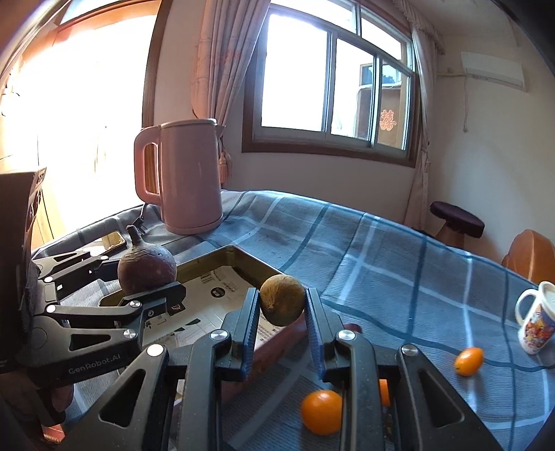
Is the distance from the camera to the orange seen at (320, 410) smaller than the distance from the camera to pixel (314, 203)? Yes.
Quick one: depth of the root vegetable seen at (147, 265)? No need to be exact. About 13 centimetres.
Farther one, the brown fruit seen at (282, 304) or pixel (329, 73)? Pixel (329, 73) is farther.
Estimate the distance from the camera to pixel (268, 293). No need to be exact. Somewhere near 11 centimetres.
I want to know how far the root vegetable seen at (147, 265) is from the brown fruit seen at (282, 304). No need to be exact. That's roughly 10 centimetres.
